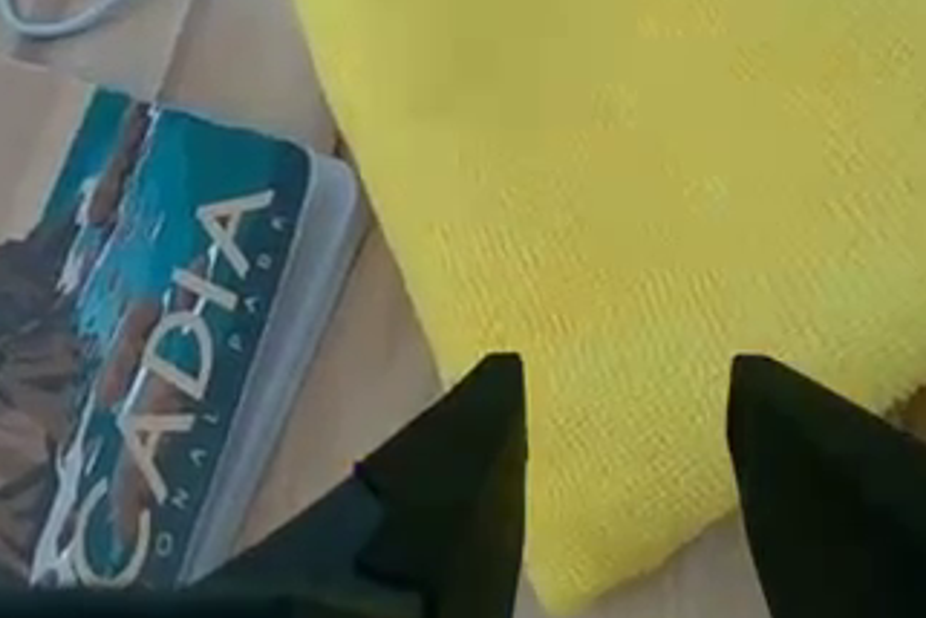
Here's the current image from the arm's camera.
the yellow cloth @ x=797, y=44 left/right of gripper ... Right
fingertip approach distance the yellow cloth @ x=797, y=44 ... 0.077 meters
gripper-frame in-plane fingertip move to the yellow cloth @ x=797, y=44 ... 0.034 meters to the right / 0.031 meters up
